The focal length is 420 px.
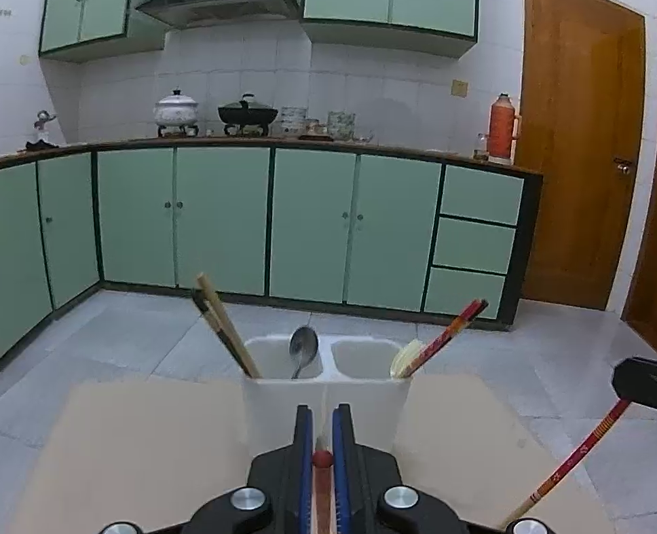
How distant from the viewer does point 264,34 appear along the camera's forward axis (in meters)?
2.070

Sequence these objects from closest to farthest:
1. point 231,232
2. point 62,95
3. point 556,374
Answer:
point 556,374 → point 231,232 → point 62,95

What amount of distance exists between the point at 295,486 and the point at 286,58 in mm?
2369

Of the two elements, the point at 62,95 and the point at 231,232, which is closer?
the point at 231,232

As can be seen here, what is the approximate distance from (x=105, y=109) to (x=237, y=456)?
258.7 centimetres

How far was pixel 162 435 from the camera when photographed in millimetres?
400

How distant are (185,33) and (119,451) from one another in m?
2.425

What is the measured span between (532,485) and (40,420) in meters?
1.320

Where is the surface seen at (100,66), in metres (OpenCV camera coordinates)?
(-1.439, -1.332, 2.165)

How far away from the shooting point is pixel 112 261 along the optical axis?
77.89 inches

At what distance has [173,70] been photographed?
7.094 feet

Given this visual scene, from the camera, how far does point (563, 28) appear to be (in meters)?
1.859

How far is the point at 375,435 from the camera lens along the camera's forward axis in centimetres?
35.6

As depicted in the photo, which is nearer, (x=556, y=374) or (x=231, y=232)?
(x=556, y=374)

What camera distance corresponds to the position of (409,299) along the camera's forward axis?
189.4cm

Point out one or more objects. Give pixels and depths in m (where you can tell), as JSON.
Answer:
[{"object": "red-tipped chopstick", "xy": [322, 463]}, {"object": "table", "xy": [159, 459], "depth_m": 0.364}]

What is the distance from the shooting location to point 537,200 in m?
1.687

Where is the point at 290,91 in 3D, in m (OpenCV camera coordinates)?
(-0.206, -0.976, 2.158)
